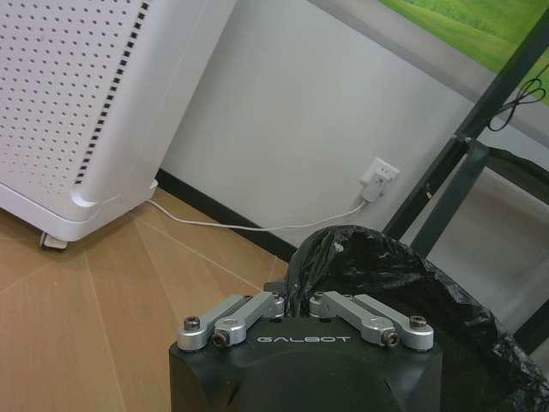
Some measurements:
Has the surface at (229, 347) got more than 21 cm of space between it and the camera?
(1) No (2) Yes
(1) No
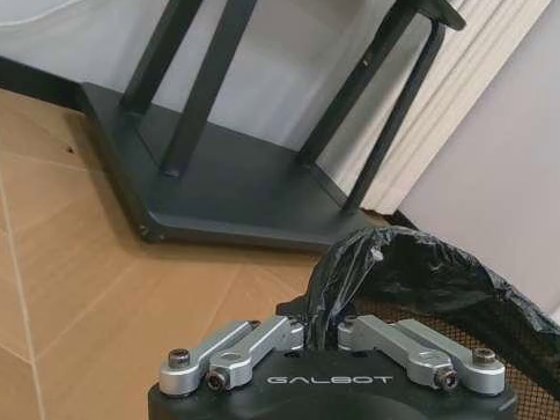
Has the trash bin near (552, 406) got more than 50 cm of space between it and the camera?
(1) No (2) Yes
(1) No
